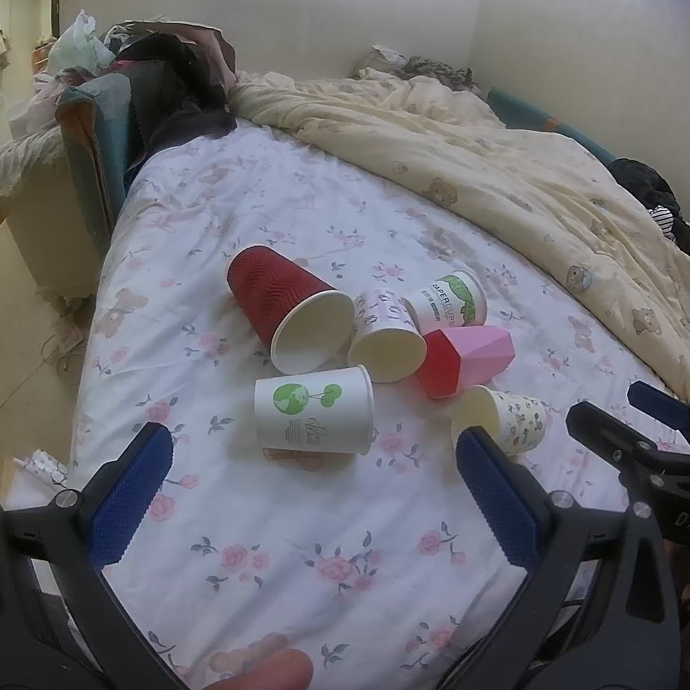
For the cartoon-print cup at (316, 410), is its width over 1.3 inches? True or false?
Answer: True
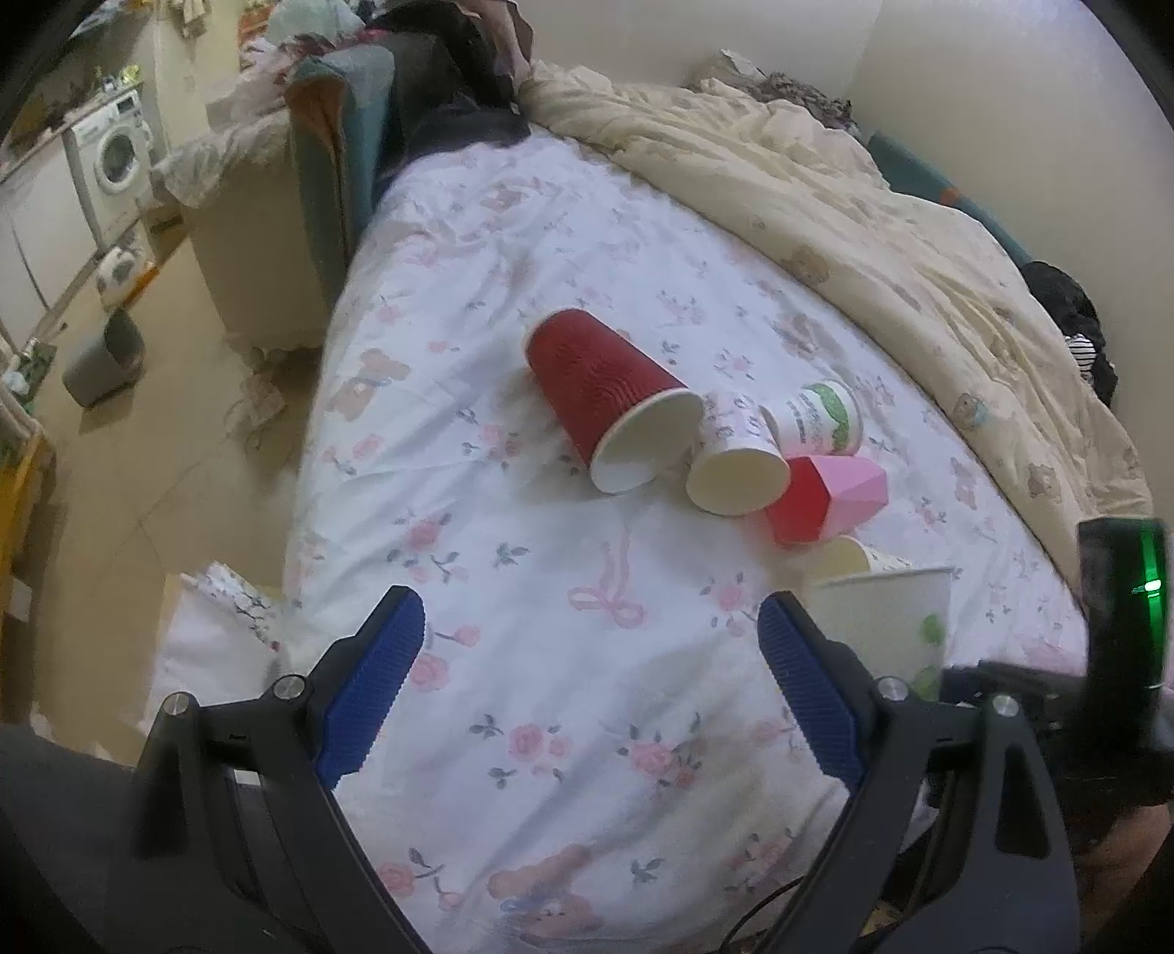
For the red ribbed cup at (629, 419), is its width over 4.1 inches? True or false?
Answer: False
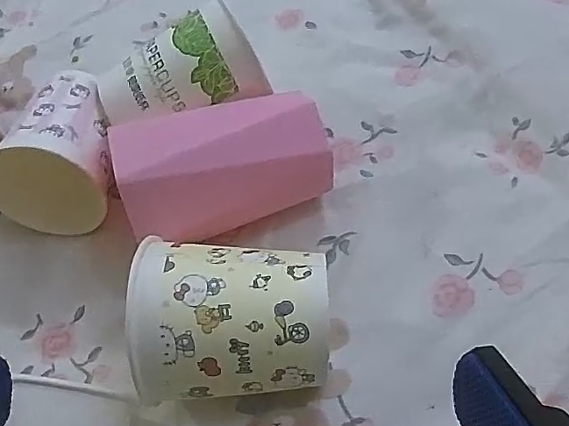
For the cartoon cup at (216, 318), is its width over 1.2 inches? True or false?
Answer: True
